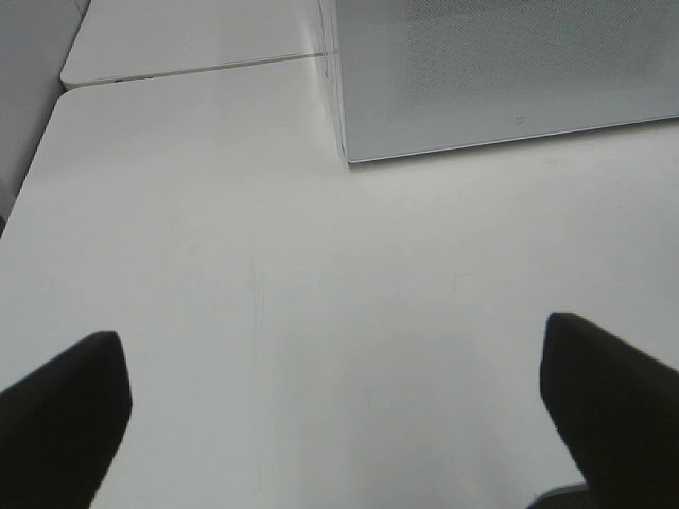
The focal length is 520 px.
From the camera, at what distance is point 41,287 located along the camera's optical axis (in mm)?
483

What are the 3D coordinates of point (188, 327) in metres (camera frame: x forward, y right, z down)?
(0.439, -0.125, 0.080)

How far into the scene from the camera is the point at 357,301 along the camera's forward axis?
440 mm

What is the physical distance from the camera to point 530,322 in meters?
0.41

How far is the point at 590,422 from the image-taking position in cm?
10.3

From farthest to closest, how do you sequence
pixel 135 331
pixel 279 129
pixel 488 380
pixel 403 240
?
pixel 279 129 > pixel 403 240 > pixel 135 331 > pixel 488 380

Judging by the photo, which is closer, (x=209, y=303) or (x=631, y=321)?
(x=631, y=321)

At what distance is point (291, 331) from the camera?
0.43m

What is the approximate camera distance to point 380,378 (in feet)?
1.29

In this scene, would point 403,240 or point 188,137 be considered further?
point 188,137

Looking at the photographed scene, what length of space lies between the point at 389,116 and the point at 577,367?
40.7 centimetres

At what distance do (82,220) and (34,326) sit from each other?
12.6 centimetres

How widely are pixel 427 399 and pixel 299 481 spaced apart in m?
0.10

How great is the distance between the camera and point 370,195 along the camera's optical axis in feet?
1.71

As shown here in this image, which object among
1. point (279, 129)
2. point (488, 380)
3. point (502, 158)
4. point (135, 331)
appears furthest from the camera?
point (279, 129)

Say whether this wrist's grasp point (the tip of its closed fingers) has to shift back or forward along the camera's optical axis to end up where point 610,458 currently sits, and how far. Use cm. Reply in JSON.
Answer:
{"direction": "back", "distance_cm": 2.4}

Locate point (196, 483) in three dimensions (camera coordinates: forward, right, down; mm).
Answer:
(355, -94, 169)

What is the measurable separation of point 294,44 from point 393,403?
1.762 feet

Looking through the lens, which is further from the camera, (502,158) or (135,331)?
(502,158)

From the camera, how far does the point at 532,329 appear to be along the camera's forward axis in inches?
16.05

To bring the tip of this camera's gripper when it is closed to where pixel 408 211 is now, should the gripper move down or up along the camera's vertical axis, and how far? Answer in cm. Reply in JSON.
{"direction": "up", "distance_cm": 5.1}

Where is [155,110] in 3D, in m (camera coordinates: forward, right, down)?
(0.660, -0.228, -0.151)

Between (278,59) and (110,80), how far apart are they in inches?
9.04

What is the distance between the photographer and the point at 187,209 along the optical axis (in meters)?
0.54

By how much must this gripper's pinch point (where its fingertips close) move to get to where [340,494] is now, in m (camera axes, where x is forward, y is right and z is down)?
(0.220, 0.002, 0.138)

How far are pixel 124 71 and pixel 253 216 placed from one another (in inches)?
14.23

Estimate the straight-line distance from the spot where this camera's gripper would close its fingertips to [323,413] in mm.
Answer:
276
